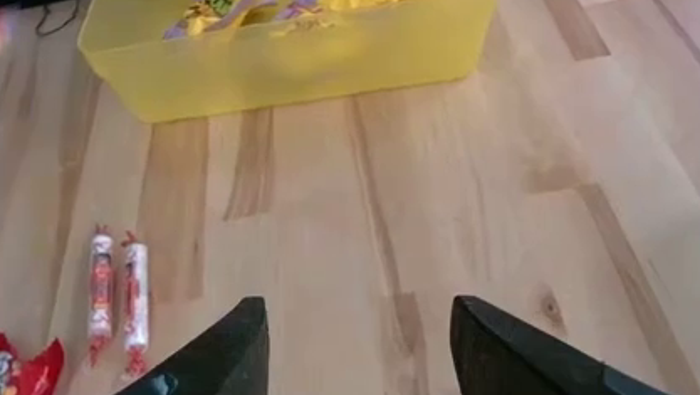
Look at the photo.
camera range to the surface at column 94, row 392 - 10.2 inches
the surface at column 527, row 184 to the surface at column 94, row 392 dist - 9.9 inches
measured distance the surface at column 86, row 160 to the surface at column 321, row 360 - 8.7 inches
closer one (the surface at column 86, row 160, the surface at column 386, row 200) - the surface at column 386, row 200
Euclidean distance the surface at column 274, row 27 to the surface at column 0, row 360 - 9.0 inches
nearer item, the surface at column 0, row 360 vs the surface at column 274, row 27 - the surface at column 0, row 360
